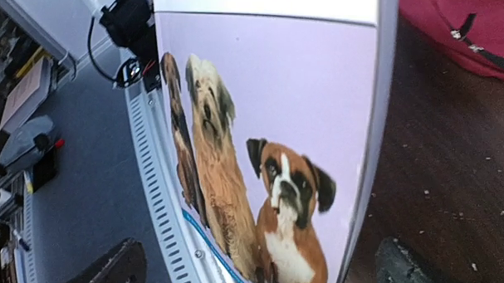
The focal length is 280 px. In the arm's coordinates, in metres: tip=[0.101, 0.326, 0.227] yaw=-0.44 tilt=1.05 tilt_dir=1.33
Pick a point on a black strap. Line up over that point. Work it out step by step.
Black strap: at (467, 25)
Spot straight below the gripper: (270, 258)
Offset right in the picture ≈ 0.207 m
Offset up in the picture ≈ 0.203 m
Picture right, in the arm's axes = (cos(yaw), sin(yaw)) = (cos(-0.44), sin(-0.44)) = (0.905, -0.426)
Picture up, in the arm's axes = (-sin(yaw), cos(yaw)) = (0.426, 0.905)
Move = offset right × picture right + offset up × picture up = 0.207 × (0.905, -0.426) + 0.203 × (0.426, 0.905) = (0.274, 0.096) m
Target = tip + move = (0.101, 0.326) + (0.274, 0.096) = (0.375, 0.422) m
Distance to move = √(0.274² + 0.096²) = 0.290 m
Already lined up (within 0.02 m)? 0.290 ≥ 0.02, so no
